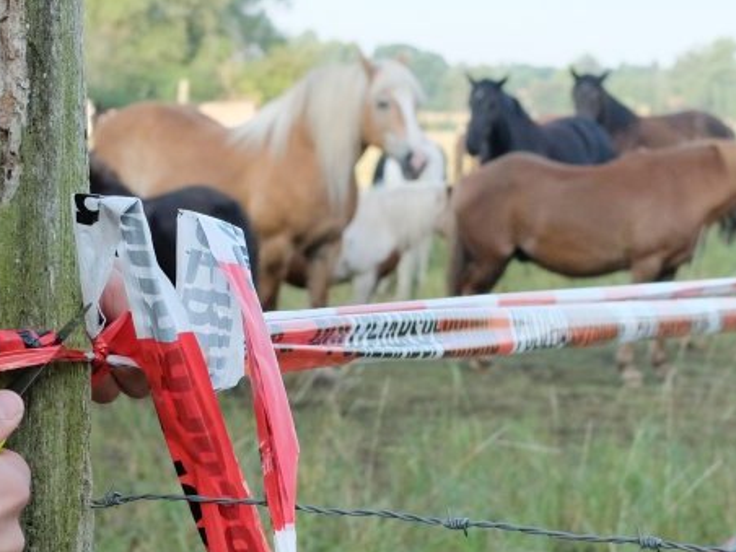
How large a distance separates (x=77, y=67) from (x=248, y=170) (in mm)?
8333

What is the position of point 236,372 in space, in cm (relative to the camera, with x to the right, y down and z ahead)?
(-12, 9, 140)

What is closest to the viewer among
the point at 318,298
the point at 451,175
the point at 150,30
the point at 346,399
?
the point at 346,399

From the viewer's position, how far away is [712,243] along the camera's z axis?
52.1 feet

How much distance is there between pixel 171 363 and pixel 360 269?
9.27 metres

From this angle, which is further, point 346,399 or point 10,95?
point 346,399

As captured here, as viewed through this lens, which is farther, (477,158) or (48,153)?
(477,158)

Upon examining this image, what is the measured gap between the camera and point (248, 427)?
23.6ft

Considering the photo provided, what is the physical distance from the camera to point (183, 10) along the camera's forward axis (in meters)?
50.6

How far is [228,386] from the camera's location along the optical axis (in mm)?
1432

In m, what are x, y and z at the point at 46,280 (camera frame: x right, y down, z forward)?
(-0.28, 0.00, 1.35)

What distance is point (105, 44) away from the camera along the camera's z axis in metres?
50.0

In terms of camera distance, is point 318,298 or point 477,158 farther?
point 477,158

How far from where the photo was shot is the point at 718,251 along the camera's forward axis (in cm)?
1424

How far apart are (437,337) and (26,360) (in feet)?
2.31

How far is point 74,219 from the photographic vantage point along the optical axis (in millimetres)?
1381

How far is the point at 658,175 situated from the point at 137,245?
29.5 ft

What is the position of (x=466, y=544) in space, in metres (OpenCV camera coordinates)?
(0.27, 0.74, 4.16)

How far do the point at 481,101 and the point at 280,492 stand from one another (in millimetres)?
13184

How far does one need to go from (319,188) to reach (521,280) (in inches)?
136

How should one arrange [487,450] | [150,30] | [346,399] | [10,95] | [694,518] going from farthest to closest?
[150,30] → [346,399] → [487,450] → [694,518] → [10,95]

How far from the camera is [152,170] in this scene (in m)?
10.2

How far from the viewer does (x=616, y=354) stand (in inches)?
395
